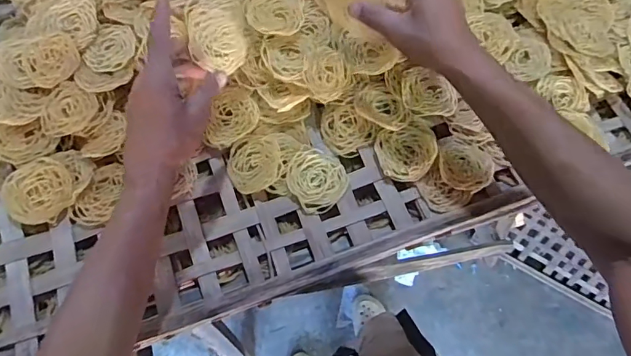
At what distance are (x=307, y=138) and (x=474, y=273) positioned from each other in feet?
3.361

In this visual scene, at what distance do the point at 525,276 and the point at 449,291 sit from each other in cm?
22.2

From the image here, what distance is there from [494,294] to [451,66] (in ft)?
3.567

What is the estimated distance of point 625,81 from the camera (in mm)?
553

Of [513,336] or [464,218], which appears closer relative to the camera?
[464,218]

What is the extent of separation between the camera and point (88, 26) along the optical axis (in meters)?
0.527

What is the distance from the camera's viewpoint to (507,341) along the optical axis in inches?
51.29

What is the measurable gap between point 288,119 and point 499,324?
3.540ft

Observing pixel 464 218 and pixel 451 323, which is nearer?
pixel 464 218

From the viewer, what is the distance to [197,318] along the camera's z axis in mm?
444

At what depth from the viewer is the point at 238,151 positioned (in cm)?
51.4

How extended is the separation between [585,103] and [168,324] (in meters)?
0.517

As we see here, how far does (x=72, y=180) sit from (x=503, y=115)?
43.7 centimetres

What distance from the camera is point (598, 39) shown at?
0.575 m

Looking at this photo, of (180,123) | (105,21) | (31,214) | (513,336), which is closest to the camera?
(180,123)

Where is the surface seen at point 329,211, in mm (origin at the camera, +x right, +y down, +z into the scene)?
(15, 36, 503)

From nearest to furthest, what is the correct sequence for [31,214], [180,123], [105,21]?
[180,123] < [31,214] < [105,21]

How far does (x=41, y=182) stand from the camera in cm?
48.1

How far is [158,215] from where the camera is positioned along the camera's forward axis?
39.6cm

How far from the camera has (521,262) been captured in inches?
53.47

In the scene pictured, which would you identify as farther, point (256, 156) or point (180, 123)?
point (256, 156)

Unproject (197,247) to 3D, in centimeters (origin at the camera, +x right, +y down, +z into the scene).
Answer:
(-12.3, 7.2, 48.2)

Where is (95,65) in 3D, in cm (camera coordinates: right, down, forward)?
(-24.6, -12.5, 51.7)
